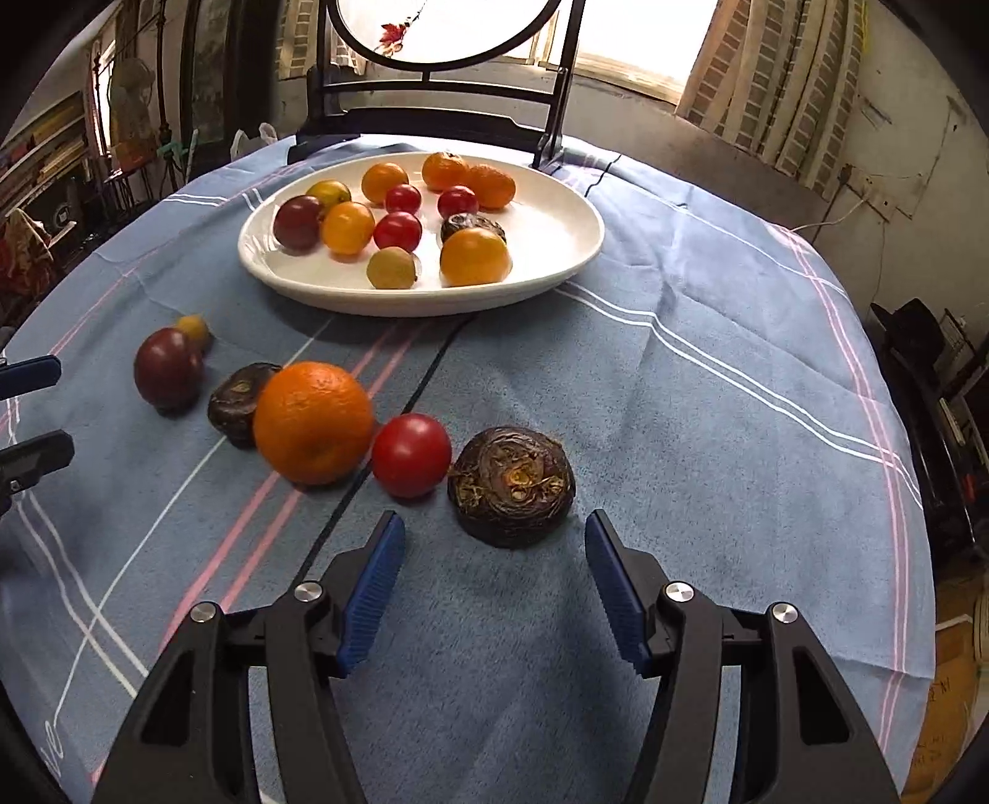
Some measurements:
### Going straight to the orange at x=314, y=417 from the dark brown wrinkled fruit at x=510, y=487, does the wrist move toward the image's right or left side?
Left.

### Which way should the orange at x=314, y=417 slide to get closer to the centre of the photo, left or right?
Right.

